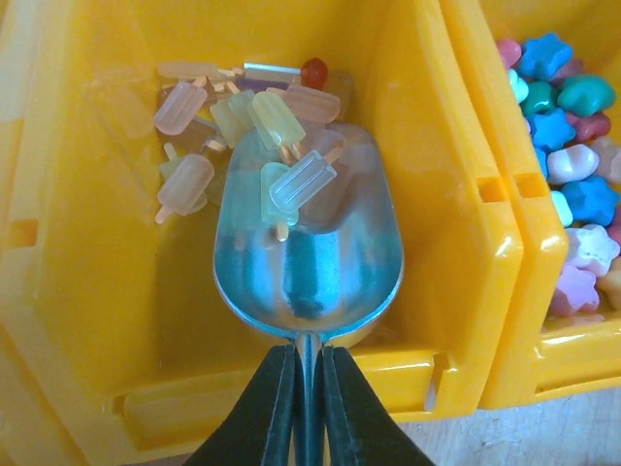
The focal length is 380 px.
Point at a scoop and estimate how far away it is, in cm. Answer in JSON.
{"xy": [311, 290], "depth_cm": 10.7}
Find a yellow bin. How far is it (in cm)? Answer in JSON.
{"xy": [128, 359], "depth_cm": 12.1}
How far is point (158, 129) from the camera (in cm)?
17.6
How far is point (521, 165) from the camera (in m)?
0.097
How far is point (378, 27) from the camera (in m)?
0.151
